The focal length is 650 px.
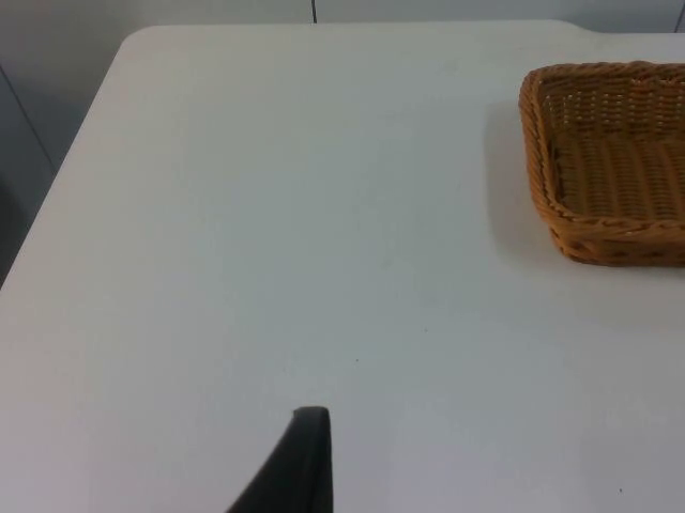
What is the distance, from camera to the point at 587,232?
46.9 cm

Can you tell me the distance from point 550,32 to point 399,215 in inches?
13.06

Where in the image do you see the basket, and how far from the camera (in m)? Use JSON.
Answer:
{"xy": [541, 172], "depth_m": 0.495}

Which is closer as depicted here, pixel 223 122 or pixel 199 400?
pixel 199 400

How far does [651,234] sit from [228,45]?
0.499m

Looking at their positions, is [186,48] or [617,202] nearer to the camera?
[617,202]

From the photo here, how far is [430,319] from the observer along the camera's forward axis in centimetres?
48.5

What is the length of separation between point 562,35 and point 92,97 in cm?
58.6

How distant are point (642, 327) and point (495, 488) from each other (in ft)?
0.553

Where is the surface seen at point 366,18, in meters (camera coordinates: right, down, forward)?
(0.023, -0.289, 0.764)

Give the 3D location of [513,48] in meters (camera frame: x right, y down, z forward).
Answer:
(0.180, -0.238, 0.714)

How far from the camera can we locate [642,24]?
0.742 meters

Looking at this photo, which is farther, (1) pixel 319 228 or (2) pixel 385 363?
(1) pixel 319 228

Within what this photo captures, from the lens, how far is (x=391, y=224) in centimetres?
54.9

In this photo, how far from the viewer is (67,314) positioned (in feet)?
1.640

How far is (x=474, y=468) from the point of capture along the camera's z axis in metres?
0.410

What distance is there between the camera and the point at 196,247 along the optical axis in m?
0.541

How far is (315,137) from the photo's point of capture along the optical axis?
629 mm
